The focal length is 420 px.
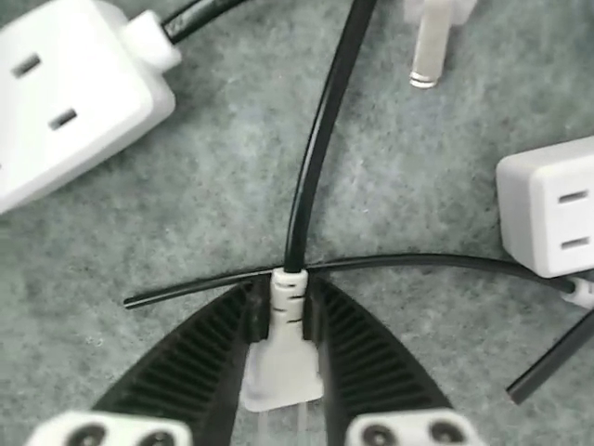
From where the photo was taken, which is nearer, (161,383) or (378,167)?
(161,383)

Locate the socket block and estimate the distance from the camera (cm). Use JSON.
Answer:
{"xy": [548, 203], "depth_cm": 9.9}

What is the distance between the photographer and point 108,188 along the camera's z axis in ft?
0.370

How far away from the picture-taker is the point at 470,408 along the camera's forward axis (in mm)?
139

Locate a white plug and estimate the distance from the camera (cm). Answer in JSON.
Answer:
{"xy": [281, 366], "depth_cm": 12.2}

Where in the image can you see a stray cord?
[427, 262]

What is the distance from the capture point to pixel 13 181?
0.298 feet

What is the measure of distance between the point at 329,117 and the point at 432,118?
0.029 metres

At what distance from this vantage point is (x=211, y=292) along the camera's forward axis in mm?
123

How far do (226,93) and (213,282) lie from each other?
5.2 cm

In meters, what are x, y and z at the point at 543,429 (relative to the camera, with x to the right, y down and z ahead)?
(0.081, 0.070, 0.143)

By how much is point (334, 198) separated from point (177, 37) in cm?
5.5

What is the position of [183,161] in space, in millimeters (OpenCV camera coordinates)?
(-33, -17, 112)

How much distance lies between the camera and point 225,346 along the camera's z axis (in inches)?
3.78

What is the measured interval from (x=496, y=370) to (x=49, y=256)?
13.9cm

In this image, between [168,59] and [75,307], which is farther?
[75,307]

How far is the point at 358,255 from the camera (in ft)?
0.399

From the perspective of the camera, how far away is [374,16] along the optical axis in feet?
0.339

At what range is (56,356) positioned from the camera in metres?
0.127
